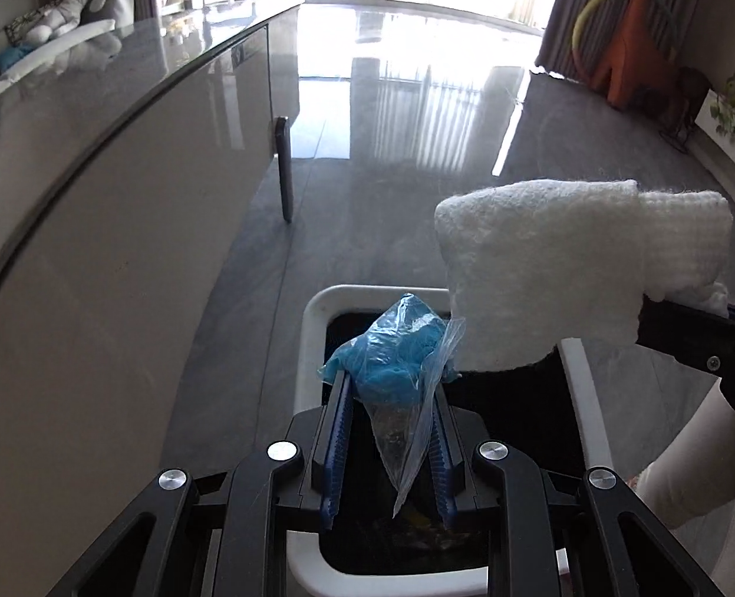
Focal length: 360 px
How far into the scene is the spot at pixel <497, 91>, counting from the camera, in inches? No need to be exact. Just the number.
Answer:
52
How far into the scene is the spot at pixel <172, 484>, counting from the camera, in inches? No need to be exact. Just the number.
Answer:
3
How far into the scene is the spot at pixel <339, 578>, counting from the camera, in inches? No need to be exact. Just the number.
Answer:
6
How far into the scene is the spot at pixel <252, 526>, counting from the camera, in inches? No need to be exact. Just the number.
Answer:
2
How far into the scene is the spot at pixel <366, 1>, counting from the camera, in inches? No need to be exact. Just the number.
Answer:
105
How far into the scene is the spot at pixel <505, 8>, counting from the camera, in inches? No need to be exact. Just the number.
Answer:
100
